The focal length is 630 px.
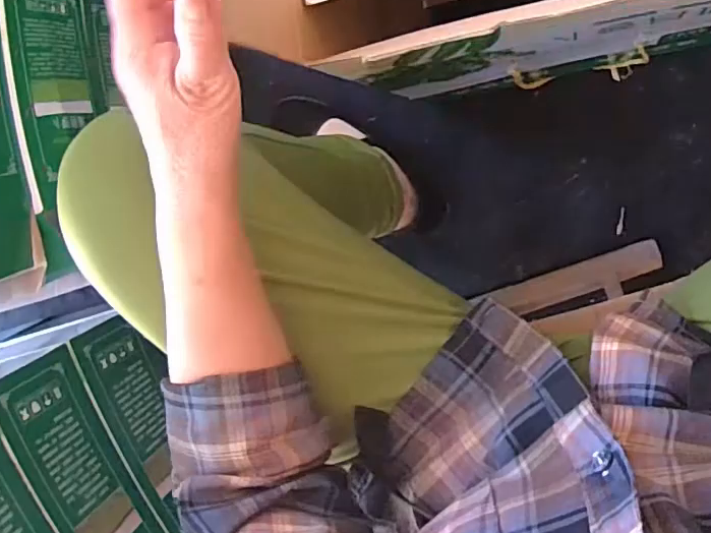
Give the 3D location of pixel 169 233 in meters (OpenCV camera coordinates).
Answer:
(-0.097, -0.013, 0.314)

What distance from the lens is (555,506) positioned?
25.4 centimetres

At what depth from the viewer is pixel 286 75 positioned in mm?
740

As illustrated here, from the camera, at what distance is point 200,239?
0.31 m

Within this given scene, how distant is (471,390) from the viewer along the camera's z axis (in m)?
0.41

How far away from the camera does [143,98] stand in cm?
27.6

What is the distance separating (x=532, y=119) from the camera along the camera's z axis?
66.5 centimetres

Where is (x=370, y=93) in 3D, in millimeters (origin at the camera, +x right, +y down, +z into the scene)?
(13, -202, 723)

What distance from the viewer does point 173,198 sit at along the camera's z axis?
301 mm

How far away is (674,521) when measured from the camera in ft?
0.66

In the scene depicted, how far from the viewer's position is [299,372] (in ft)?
1.23
